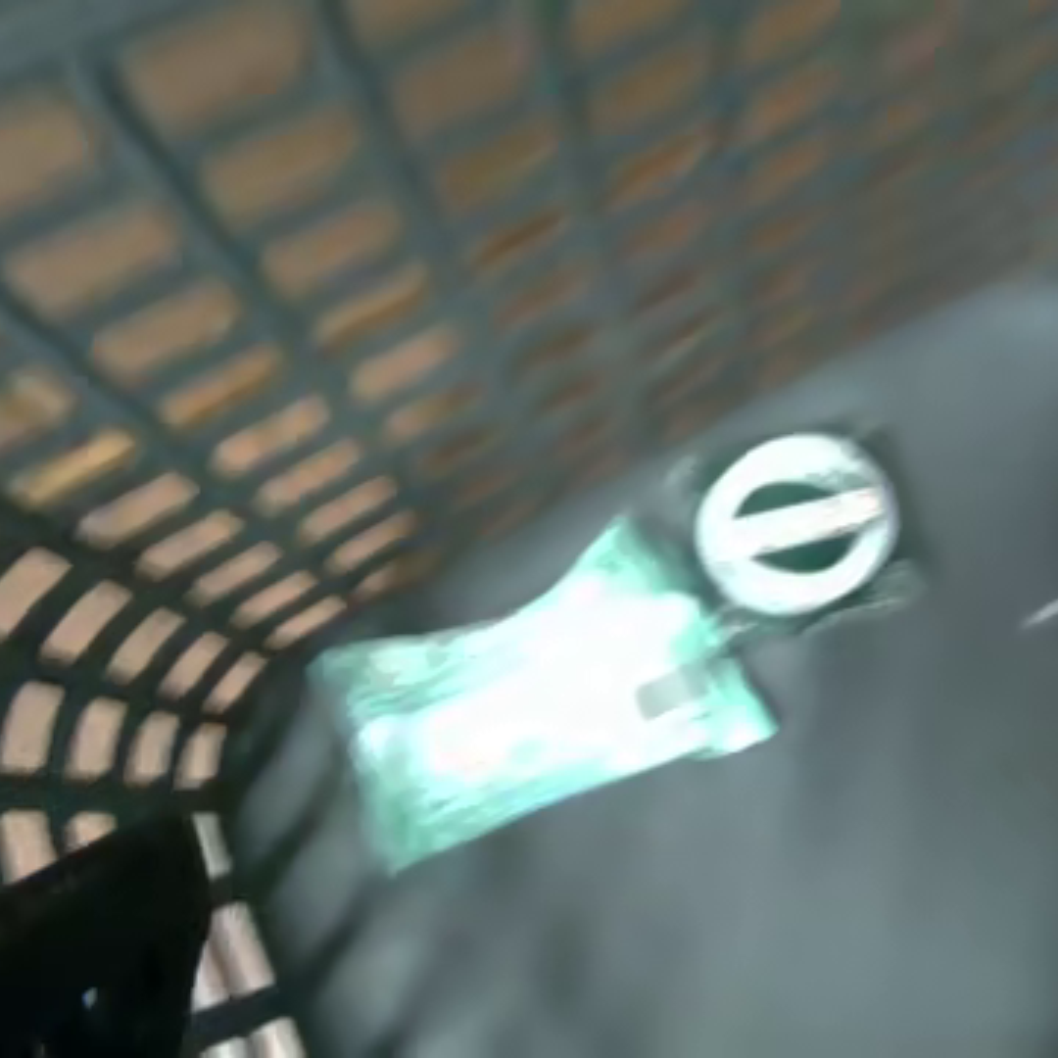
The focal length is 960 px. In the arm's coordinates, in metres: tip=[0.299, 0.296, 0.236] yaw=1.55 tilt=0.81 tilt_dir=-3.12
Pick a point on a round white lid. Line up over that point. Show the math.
Round white lid: pixel (792, 524)
Going straight down, the gripper lands at: (681, 878)
Offset right in the image ≈ 0.035 m
Offset up in the image ≈ 0.107 m
Image right, in the arm's axes = (cos(yaw), sin(yaw)) = (cos(1.55), sin(1.55)) = (0.021, 1.000)
Image up, in the arm's axes = (-sin(yaw), cos(yaw)) = (-1.000, 0.021)
Move = offset right · image right + offset up · image up = 0.035 · (0.021, 1.000) + 0.107 · (-1.000, 0.021) = (-0.106, 0.037) m
Target = tip + move = (0.299, 0.296) + (-0.106, 0.037) = (0.193, 0.333) m
Length of the move = √((-0.106)² + 0.037²) = 0.112 m
Lined up to begin with (within 0.02 m)? 0.112 ≥ 0.02, so no
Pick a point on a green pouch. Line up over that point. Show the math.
Green pouch: pixel (551, 721)
Going straight down, the gripper lands at: (681, 878)
Offset right in the image ≈ -0.040 m
Offset up in the image ≈ 0.044 m
Image right, in the arm's axes = (cos(yaw), sin(yaw)) = (cos(1.55), sin(1.55)) = (0.021, 1.000)
Image up, in the arm's axes = (-sin(yaw), cos(yaw)) = (-1.000, 0.021)
Move = offset right · image right + offset up · image up = -0.040 · (0.021, 1.000) + 0.044 · (-1.000, 0.021) = (-0.045, -0.039) m
Target = tip + move = (0.299, 0.296) + (-0.045, -0.039) = (0.254, 0.257) m
Length of the move = √((-0.045)² + (-0.039)²) = 0.060 m
Lined up to begin with (within 0.02 m)? 0.060 ≥ 0.02, so no
